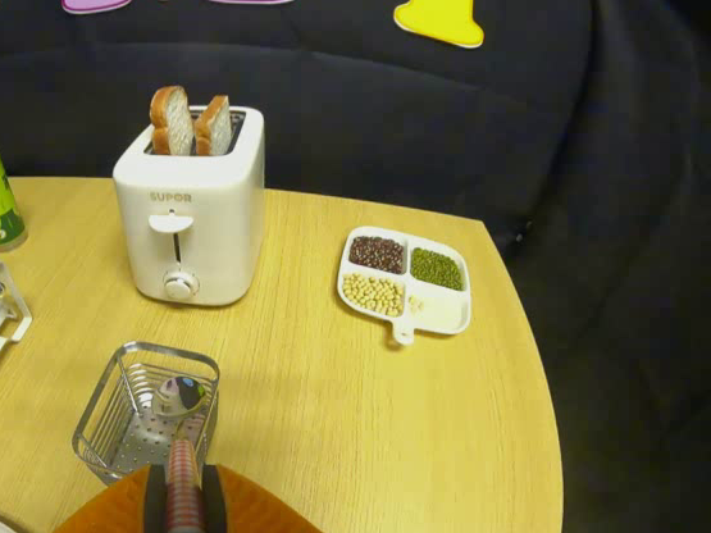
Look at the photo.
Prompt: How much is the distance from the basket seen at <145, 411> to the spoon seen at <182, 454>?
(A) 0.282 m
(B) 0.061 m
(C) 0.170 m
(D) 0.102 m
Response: (C) 0.170 m

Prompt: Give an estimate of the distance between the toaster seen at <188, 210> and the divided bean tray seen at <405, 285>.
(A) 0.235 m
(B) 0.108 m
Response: (A) 0.235 m

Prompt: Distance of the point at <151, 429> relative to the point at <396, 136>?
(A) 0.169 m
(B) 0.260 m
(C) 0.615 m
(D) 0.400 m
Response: (C) 0.615 m

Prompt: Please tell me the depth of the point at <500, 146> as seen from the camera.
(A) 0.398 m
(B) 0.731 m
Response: (B) 0.731 m

